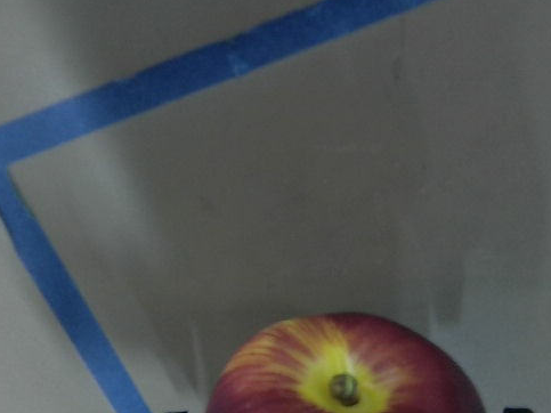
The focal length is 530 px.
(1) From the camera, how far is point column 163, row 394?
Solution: Approx. 17.5 cm.
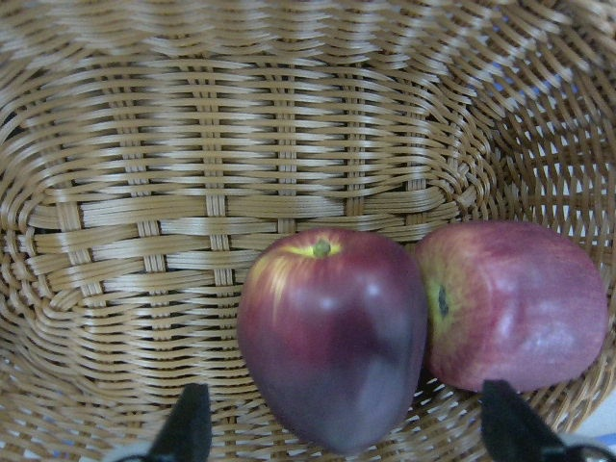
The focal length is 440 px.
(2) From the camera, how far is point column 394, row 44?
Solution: Approx. 20.1 cm.
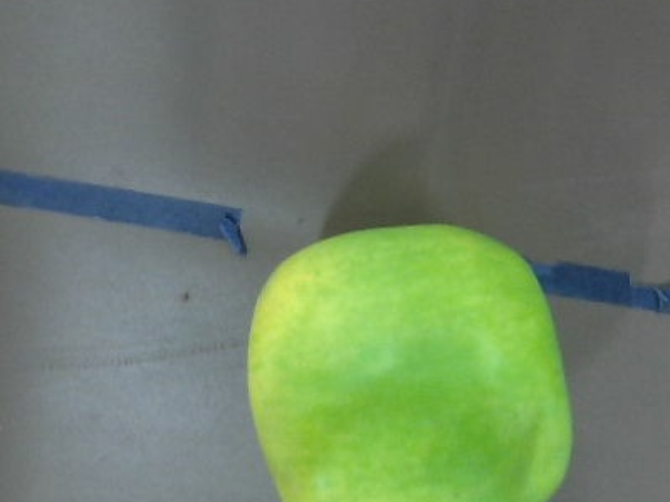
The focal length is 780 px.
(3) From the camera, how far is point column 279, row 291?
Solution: Approx. 17.6 cm.
